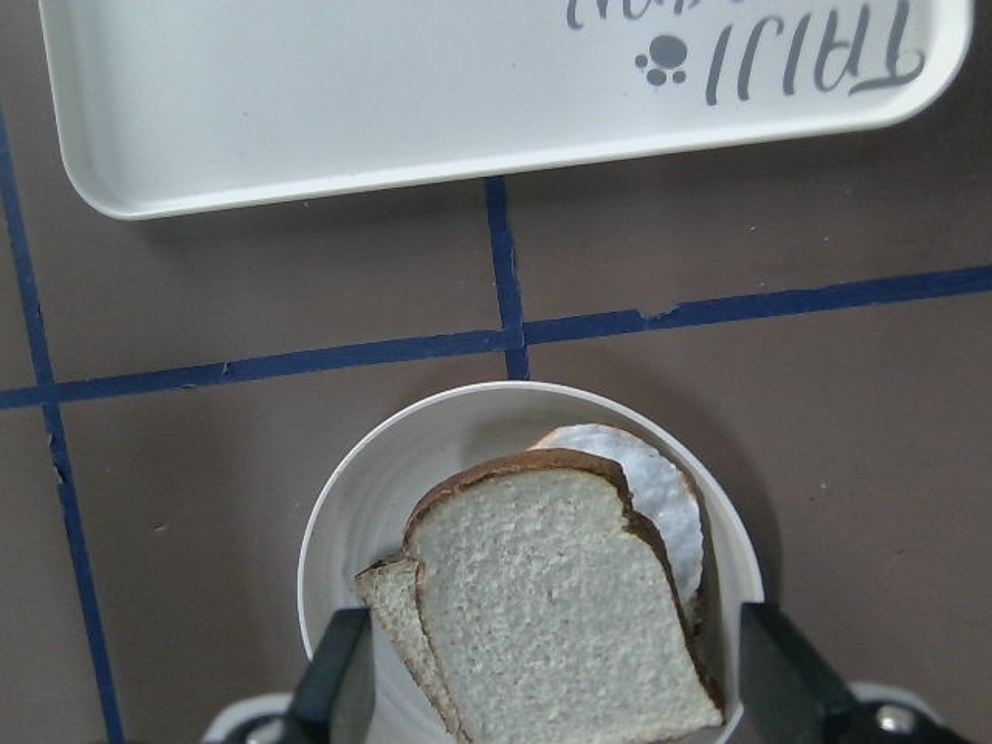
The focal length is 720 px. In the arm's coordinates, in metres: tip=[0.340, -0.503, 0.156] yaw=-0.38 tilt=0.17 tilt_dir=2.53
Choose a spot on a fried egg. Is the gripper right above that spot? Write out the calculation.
Fried egg: at (653, 479)
Spot straight below the gripper: (582, 516)
Gap right in the picture ≈ 0.026 m
Gap up in the picture ≈ 0.007 m
Picture right, in the arm's axes = (cos(yaw), sin(yaw)) = (cos(-0.38), sin(-0.38)) = (0.929, -0.371)
Picture up, in the arm's axes = (-sin(yaw), cos(yaw)) = (0.371, 0.929)
Move = gap right × picture right + gap up × picture up = 0.026 × (0.929, -0.371) + 0.007 × (0.371, 0.929) = (0.027, -0.003) m
New position = tip + move = (0.340, -0.503) + (0.027, -0.003) = (0.367, -0.506) m
Distance to move = √(0.027² + (-0.003)²) = 0.027 m
Lined up (within 0.02 m)? 0.027 ≥ 0.02, so no
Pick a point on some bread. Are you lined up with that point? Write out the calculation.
Bread: at (552, 613)
Spot straight below the gripper: (582, 516)
Gap right in the picture ≈ -0.012 m
Gap up in the picture ≈ -0.040 m
Picture right, in the arm's axes = (cos(yaw), sin(yaw)) = (cos(-0.38), sin(-0.38)) = (0.929, -0.371)
Picture up, in the arm's axes = (-sin(yaw), cos(yaw)) = (0.371, 0.929)
Move = gap right × picture right + gap up × picture up = -0.012 × (0.929, -0.371) + (-0.040) × (0.371, 0.929) = (-0.026, -0.033) m
New position = tip + move = (0.340, -0.503) + (-0.026, -0.033) = (0.314, -0.536) m
Distance to move = √((-0.026)² + (-0.033)²) = 0.042 m
Lined up (within 0.02 m)? 0.042 ≥ 0.02, so no
